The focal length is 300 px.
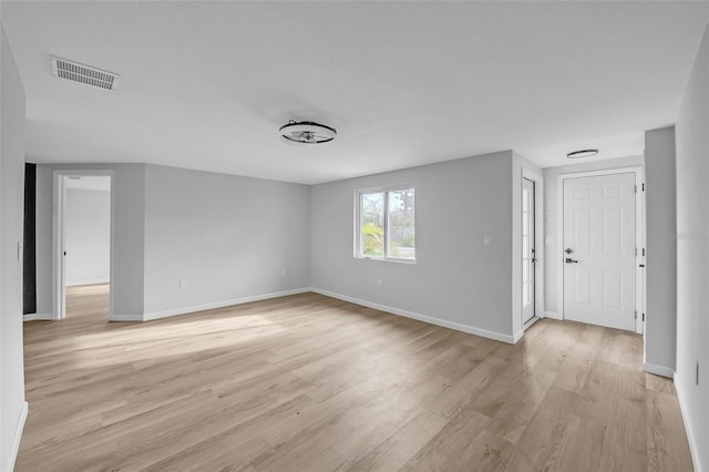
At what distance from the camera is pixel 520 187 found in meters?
3.76

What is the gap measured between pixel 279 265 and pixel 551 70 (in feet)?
17.3

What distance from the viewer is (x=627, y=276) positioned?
399cm

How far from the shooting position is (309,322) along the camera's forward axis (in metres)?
4.39

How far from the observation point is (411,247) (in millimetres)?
4859

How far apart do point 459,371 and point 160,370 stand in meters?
2.85

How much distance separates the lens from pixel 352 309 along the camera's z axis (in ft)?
16.8

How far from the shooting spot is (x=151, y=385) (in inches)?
104

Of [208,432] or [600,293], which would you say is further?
[600,293]

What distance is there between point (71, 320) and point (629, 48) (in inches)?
262

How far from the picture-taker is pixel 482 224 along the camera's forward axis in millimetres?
3861

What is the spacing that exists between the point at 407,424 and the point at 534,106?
254cm

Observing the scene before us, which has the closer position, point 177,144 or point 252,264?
point 177,144

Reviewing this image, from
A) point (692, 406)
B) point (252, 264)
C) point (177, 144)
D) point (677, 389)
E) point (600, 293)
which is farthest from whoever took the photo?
point (252, 264)

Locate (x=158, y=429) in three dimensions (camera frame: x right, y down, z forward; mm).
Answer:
(-1316, 1301, 2047)

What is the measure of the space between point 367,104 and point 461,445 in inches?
95.9

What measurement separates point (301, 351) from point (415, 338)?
1.41 meters

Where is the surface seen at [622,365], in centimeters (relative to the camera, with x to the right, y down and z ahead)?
(265, 128, 302)

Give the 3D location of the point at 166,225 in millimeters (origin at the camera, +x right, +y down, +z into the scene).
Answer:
(-2887, -162, 4676)

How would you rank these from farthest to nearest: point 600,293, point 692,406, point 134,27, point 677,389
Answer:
point 600,293 > point 677,389 > point 692,406 > point 134,27

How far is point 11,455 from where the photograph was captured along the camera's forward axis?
1681mm

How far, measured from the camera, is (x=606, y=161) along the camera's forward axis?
13.3 ft

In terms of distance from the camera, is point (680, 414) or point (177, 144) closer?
point (680, 414)
